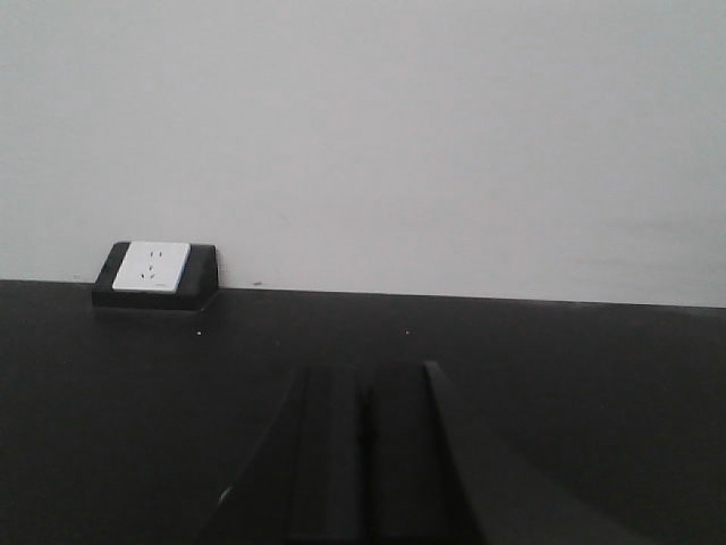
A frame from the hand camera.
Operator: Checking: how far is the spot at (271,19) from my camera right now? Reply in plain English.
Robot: From the viewpoint of this photo, the spot at (271,19) is 737 mm away.
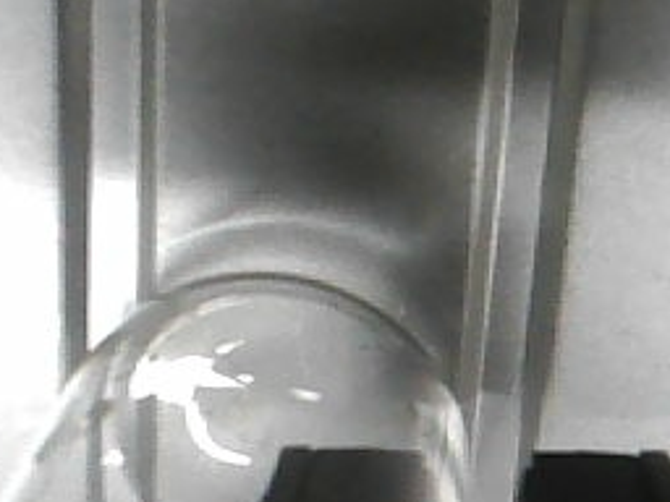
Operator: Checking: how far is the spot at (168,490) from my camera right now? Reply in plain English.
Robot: From the viewpoint of this photo, the spot at (168,490) is 162 mm away.
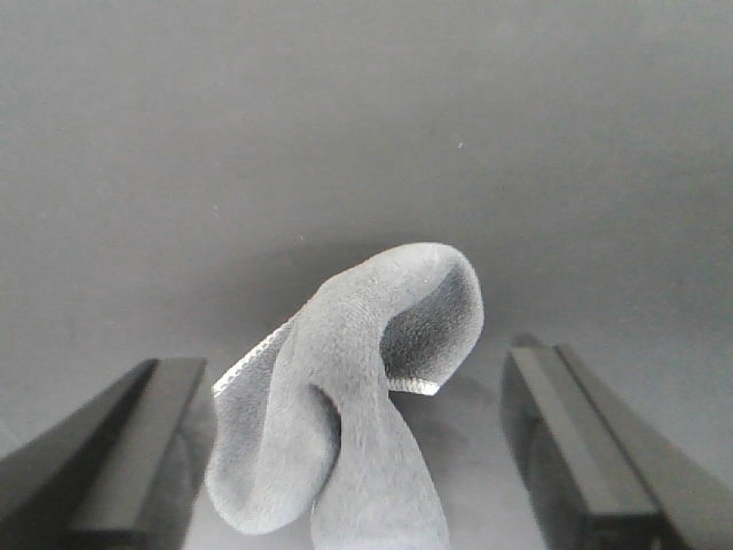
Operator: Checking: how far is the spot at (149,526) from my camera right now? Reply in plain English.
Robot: From the viewpoint of this photo, the spot at (149,526) is 76 mm away.
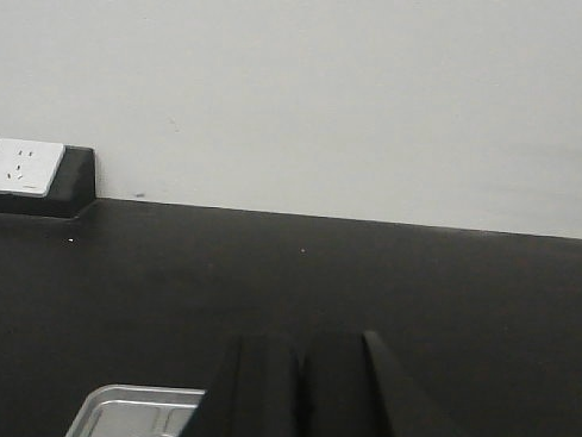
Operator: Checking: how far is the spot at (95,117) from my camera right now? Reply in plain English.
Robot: From the viewpoint of this photo, the spot at (95,117) is 778 mm away.
